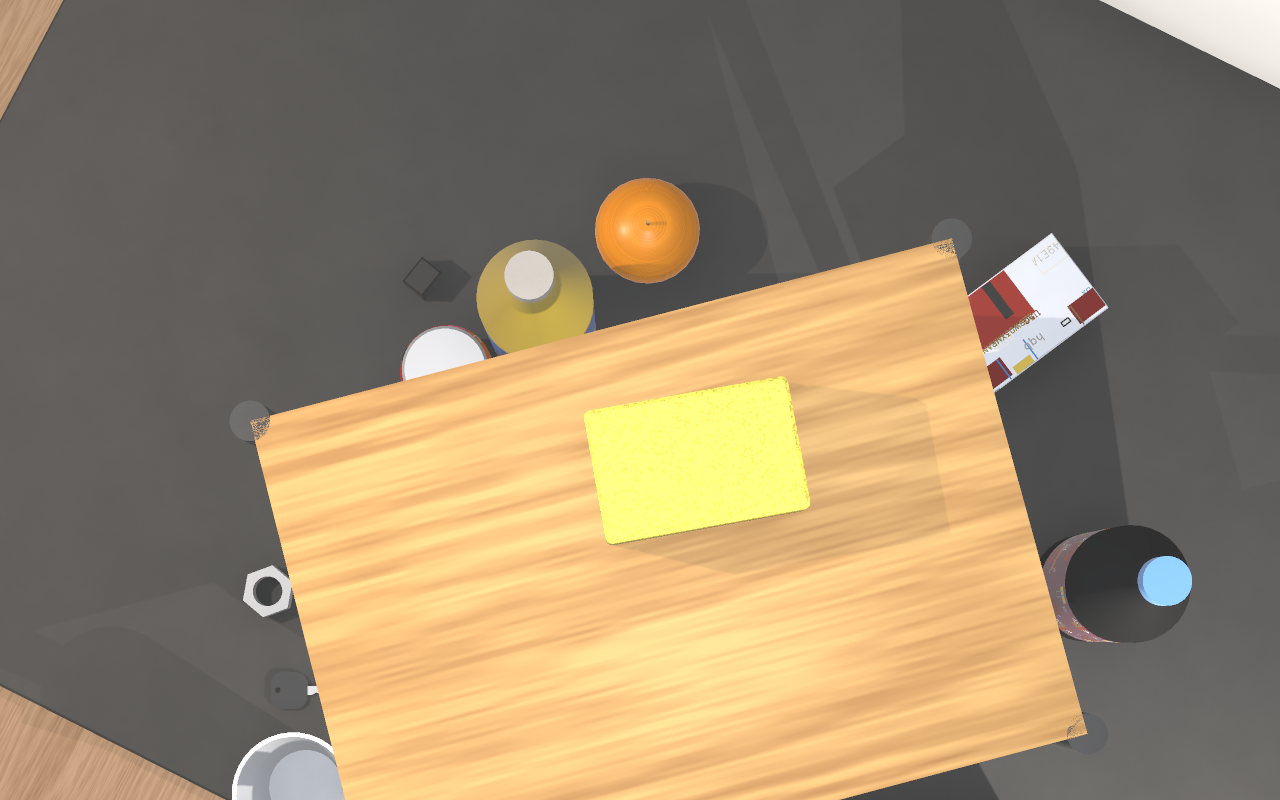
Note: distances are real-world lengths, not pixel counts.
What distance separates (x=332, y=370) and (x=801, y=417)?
1.990ft

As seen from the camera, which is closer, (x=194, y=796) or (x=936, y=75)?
(x=936, y=75)

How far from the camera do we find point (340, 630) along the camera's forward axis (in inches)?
57.14

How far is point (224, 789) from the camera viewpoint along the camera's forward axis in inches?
77.19

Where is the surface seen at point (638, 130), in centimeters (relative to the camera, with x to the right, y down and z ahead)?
(-0.1, -19.5, 200.1)

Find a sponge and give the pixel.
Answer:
[697, 460]

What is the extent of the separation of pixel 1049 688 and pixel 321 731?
0.681 m

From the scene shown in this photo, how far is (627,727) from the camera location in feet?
4.752

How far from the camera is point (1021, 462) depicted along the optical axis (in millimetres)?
1984

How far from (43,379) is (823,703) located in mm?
767

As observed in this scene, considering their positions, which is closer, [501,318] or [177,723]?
[501,318]

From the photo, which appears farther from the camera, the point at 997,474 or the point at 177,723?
the point at 177,723

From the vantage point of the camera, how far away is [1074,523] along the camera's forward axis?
198.0 centimetres

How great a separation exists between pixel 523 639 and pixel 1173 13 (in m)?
0.779

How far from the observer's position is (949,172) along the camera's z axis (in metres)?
2.000

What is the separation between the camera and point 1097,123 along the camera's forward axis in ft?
6.575

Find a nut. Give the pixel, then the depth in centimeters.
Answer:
[252,587], 195.5 centimeters

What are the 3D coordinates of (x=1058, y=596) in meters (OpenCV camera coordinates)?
(0.281, 0.132, 1.857)

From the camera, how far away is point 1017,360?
1.911m
